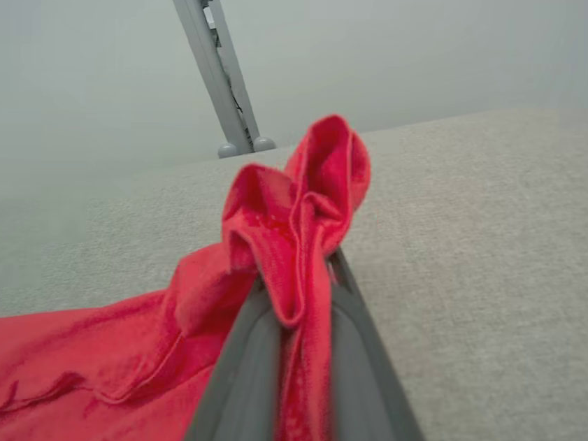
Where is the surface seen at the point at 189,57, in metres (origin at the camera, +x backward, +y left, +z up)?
(-0.541, 0.165, 0.257)

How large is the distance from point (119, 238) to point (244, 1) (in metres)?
0.400

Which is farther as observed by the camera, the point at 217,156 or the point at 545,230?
the point at 217,156

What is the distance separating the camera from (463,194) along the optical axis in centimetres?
22.2

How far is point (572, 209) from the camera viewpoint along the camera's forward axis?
194 mm

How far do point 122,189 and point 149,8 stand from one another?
1.060 ft

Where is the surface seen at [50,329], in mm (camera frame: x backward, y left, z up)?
(-182, 129, -58)

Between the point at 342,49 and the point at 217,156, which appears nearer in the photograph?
the point at 342,49

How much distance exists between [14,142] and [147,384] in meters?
0.716

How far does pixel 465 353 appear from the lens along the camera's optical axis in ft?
0.474

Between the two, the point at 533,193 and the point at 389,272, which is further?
the point at 533,193

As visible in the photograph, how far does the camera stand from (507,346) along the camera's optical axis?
14.3 centimetres

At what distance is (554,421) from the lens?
0.119 metres

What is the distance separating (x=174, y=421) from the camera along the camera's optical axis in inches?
5.34

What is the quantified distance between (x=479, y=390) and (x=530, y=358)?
0.090 feet

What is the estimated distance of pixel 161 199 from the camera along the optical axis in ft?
0.988

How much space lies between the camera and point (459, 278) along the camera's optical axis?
173 mm
